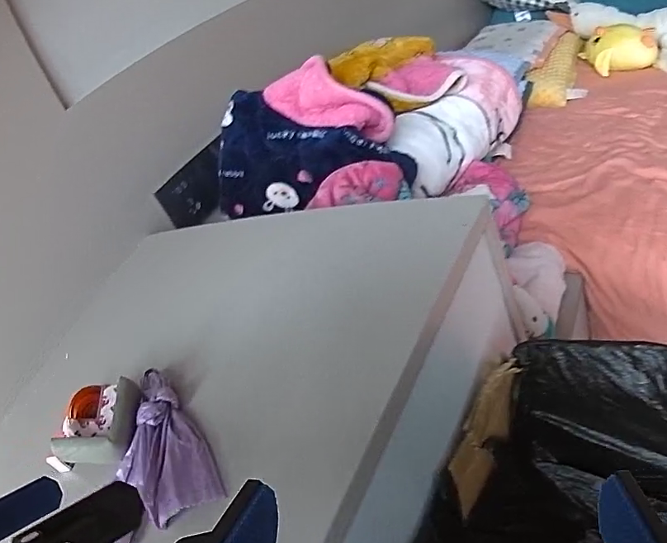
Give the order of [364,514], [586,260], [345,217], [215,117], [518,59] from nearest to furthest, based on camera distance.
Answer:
[364,514]
[345,217]
[586,260]
[215,117]
[518,59]

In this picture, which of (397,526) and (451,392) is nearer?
(397,526)

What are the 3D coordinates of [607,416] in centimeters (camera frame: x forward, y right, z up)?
(35.2, 21.8, -11.4)

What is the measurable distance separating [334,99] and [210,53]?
282 millimetres

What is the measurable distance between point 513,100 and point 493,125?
5.52 inches

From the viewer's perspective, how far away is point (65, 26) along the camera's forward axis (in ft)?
1.85

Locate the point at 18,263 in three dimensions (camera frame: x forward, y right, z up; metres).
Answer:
(0.543, -0.395, 0.027)

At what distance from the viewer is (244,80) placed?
2.731ft

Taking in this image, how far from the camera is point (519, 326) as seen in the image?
456mm

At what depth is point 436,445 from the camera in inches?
12.47

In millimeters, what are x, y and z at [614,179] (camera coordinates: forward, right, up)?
(790, 484, 179)

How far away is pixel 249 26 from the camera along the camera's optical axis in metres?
0.83

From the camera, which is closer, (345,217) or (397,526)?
(397,526)

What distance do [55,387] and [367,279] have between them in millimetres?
378

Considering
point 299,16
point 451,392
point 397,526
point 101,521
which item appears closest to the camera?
point 101,521

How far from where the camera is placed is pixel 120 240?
26.06 inches

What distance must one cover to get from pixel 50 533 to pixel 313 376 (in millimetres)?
205

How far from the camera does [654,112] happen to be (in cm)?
92.4

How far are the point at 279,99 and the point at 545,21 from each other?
1213 millimetres

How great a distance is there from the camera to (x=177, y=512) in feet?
0.86

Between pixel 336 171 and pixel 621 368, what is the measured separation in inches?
15.56

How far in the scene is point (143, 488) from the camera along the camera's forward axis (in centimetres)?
29.4

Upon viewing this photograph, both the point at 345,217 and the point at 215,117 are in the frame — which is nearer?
the point at 345,217
